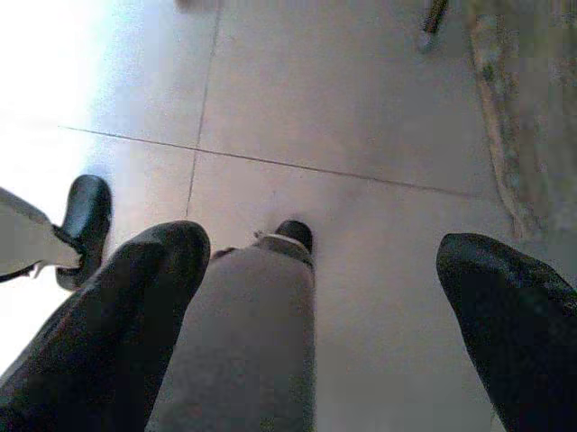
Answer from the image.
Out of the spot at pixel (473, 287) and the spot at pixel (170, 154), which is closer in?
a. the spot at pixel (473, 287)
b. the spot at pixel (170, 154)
a
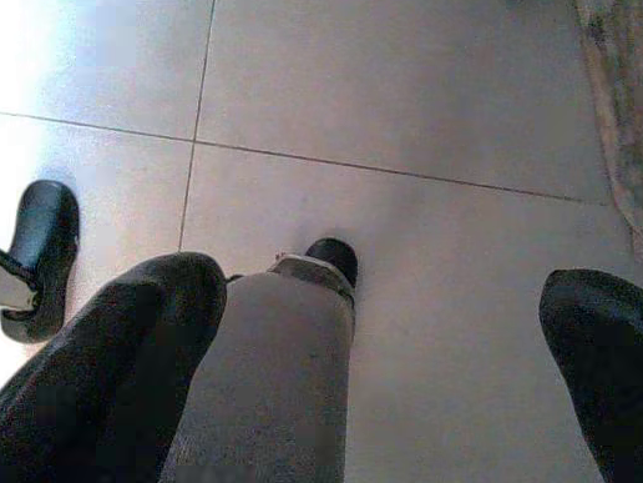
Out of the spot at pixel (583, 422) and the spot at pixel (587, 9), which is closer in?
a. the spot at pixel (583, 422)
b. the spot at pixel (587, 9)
a
